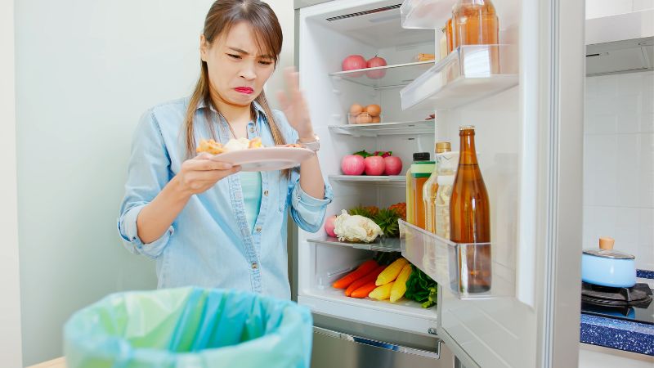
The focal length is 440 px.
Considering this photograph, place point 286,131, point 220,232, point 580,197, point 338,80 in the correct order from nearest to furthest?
point 580,197, point 220,232, point 286,131, point 338,80

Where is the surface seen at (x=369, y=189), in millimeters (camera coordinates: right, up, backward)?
(205, -25, -2102)

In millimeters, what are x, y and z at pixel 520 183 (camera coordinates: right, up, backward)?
(312, 1, -711)

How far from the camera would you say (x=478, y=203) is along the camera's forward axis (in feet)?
2.69

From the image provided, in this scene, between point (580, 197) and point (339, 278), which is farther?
point (339, 278)

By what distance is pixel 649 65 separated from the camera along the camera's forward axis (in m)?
1.36

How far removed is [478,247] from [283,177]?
0.61 m

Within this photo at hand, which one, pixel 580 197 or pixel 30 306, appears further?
pixel 30 306

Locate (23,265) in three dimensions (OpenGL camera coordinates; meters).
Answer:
(-0.80, -0.21, -1.16)

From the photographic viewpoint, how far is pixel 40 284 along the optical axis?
47.0 inches

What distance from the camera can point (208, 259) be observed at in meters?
1.10

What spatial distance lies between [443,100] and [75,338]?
0.93 meters

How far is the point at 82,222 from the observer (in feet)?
4.21

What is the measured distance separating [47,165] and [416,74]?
4.63 ft

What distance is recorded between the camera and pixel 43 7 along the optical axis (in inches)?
45.9

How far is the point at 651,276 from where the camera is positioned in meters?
1.36

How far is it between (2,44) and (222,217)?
67 cm

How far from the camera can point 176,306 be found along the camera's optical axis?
1.41 feet

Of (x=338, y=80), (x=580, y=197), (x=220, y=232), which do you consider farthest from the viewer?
(x=338, y=80)

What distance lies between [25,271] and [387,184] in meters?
1.44

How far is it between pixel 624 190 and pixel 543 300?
3.23 feet

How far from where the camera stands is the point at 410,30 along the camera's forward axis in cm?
192

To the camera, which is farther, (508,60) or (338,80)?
(338,80)
